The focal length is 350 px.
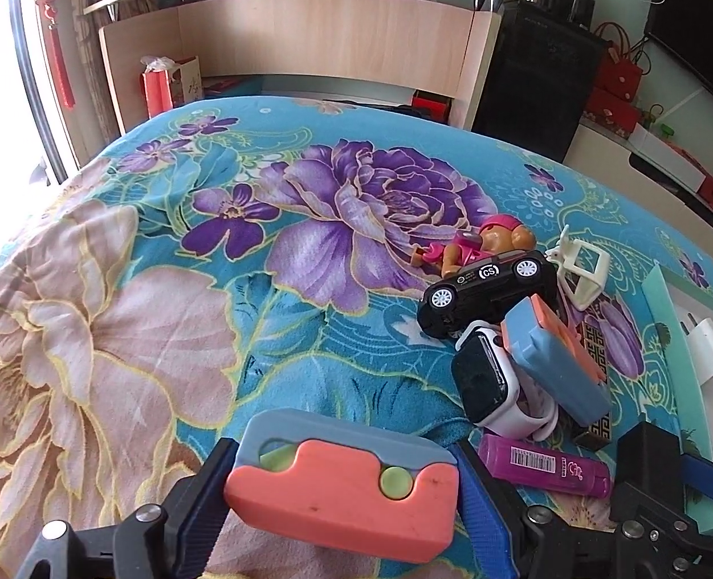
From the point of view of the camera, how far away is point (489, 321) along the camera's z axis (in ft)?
0.536

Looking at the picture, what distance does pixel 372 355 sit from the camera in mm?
167

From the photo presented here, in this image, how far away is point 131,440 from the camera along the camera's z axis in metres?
0.123

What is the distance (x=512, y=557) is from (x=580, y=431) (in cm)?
12.0

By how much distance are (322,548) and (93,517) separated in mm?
106

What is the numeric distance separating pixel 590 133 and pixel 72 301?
4.823 ft

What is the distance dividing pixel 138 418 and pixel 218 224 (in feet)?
0.443

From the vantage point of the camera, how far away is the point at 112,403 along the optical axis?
0.132 m

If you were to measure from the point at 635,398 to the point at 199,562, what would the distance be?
252 mm

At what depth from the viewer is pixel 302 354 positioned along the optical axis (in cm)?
16.4

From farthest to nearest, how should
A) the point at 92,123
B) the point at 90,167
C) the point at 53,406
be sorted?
the point at 92,123, the point at 90,167, the point at 53,406

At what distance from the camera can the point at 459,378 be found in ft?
0.520

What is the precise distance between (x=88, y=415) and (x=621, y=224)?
1.588 feet

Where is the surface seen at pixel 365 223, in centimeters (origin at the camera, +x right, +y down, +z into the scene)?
(0.6, -4.5, 23.5)

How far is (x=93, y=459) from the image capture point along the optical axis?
11.3 centimetres

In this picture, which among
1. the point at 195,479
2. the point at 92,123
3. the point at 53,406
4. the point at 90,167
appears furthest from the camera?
the point at 92,123

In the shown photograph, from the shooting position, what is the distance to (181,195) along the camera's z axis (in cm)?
22.7

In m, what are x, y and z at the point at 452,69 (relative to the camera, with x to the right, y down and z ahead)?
(0.372, -0.868, 1.131)

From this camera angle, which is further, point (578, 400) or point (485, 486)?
point (578, 400)

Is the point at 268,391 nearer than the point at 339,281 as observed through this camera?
Yes

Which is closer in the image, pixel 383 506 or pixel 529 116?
pixel 383 506

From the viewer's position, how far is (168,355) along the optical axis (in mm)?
153

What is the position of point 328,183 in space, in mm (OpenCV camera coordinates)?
(-21, -84, 266)
